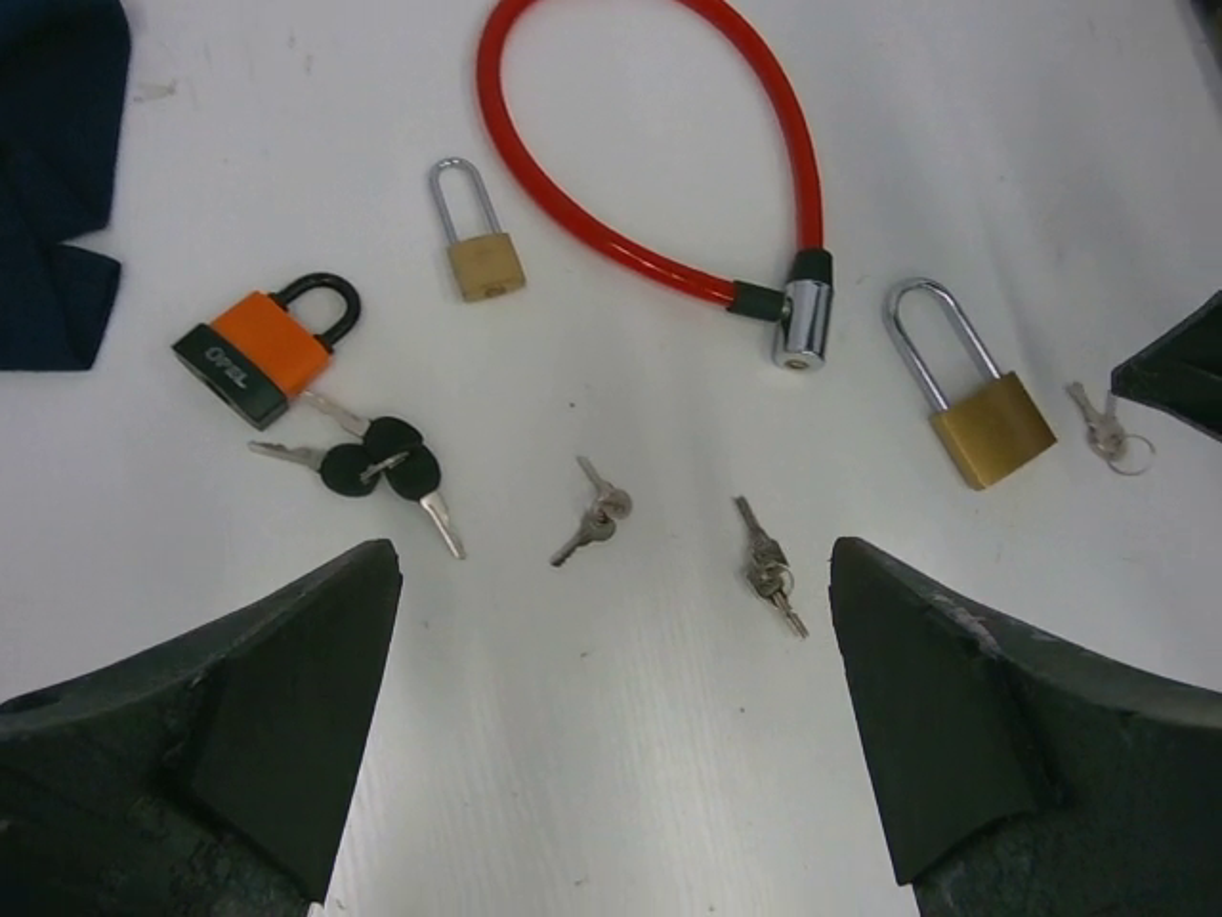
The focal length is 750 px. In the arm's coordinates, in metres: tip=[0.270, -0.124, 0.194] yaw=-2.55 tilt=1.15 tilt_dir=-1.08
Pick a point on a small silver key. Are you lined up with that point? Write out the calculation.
Small silver key: at (596, 526)
Where the gripper would land, going straight down: (516, 608)
Offset right in the picture ≈ 0.035 m
Offset up in the picture ≈ 0.036 m
Picture right, in the arm's axes = (cos(yaw), sin(yaw)) = (cos(-2.55), sin(-2.55)) = (-0.830, -0.558)
Picture up, in the arm's axes = (-sin(yaw), cos(yaw)) = (0.558, -0.830)
Move = offset right × picture right + offset up × picture up = 0.035 × (-0.830, -0.558) + 0.036 × (0.558, -0.830) = (-0.009, -0.049) m
Target = tip + move = (0.270, -0.124) + (-0.009, -0.049) = (0.261, -0.173) m
Distance to move = √((-0.009)² + (-0.049)²) = 0.050 m
Lined up (within 0.02 m)? 0.050 ≥ 0.02, so no
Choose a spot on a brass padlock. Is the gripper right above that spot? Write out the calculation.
Brass padlock: at (995, 430)
Where the gripper would land, going straight down: (516, 608)
Offset right in the picture ≈ 0.240 m
Offset up in the picture ≈ 0.090 m
Picture right, in the arm's axes = (cos(yaw), sin(yaw)) = (cos(-2.55), sin(-2.55)) = (-0.830, -0.558)
Picture up, in the arm's axes = (-sin(yaw), cos(yaw)) = (0.558, -0.830)
Move = offset right × picture right + offset up × picture up = 0.240 × (-0.830, -0.558) + 0.090 × (0.558, -0.830) = (-0.149, -0.209) m
Target = tip + move = (0.270, -0.124) + (-0.149, -0.209) = (0.121, -0.333) m
Distance to move = √((-0.149)² + (-0.209)²) = 0.257 m
Lined up (within 0.02 m)? 0.257 ≥ 0.02, so no
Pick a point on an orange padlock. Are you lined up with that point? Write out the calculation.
Orange padlock: at (256, 354)
Where the gripper would land, going straight down: (516, 608)
Offset right in the picture ≈ -0.109 m
Offset up in the picture ≈ 0.096 m
Picture right, in the arm's axes = (cos(yaw), sin(yaw)) = (cos(-2.55), sin(-2.55)) = (-0.830, -0.558)
Picture up, in the arm's axes = (-sin(yaw), cos(yaw)) = (0.558, -0.830)
Move = offset right × picture right + offset up × picture up = -0.109 × (-0.830, -0.558) + 0.096 × (0.558, -0.830) = (0.144, -0.019) m
Target = tip + move = (0.270, -0.124) + (0.144, -0.019) = (0.414, -0.143) m
Distance to move = √(0.144² + (-0.019)²) = 0.145 m
Lined up (within 0.02 m)? 0.145 ≥ 0.02, so no
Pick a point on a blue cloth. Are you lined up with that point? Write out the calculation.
Blue cloth: at (65, 48)
Where the gripper would land, going straight down: (516, 608)
Offset right in the picture ≈ -0.201 m
Offset up in the picture ≈ 0.229 m
Picture right, in the arm's axes = (cos(yaw), sin(yaw)) = (cos(-2.55), sin(-2.55)) = (-0.830, -0.558)
Picture up, in the arm's axes = (-sin(yaw), cos(yaw)) = (0.558, -0.830)
Move = offset right × picture right + offset up × picture up = -0.201 × (-0.830, -0.558) + 0.229 × (0.558, -0.830) = (0.295, -0.078) m
Target = tip + move = (0.270, -0.124) + (0.295, -0.078) = (0.565, -0.202) m
Distance to move = √(0.295² + (-0.078)²) = 0.305 m
Lined up (within 0.02 m)? 0.305 ≥ 0.02, so no
